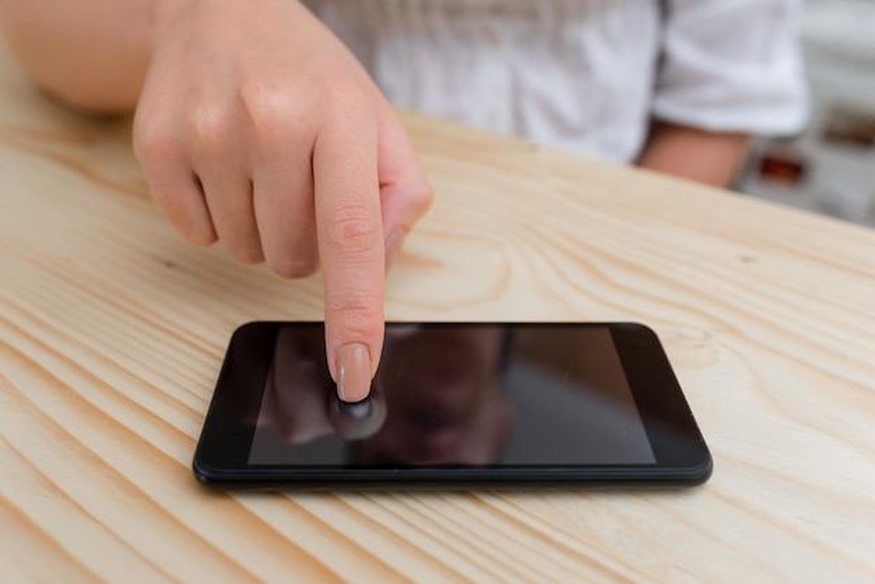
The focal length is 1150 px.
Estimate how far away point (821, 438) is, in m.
0.343
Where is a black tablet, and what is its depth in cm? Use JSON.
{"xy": [454, 411], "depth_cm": 34.1}
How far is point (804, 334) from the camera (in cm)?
38.7
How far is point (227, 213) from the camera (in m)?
0.384
